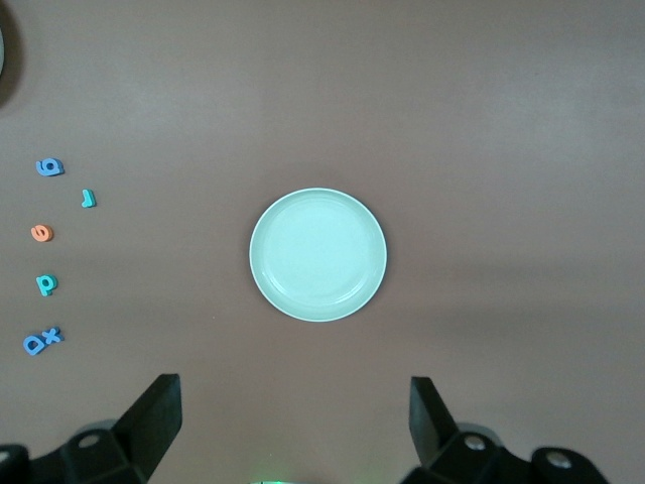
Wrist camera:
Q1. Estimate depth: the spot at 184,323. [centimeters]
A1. roughly 61.7 centimeters

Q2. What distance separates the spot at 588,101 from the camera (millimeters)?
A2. roughly 535 millimeters

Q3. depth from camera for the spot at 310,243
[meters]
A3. roughly 0.579 meters

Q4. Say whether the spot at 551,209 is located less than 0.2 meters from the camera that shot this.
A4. no

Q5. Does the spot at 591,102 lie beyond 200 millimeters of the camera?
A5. yes

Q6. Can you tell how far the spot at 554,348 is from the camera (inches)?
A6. roughly 23.9 inches

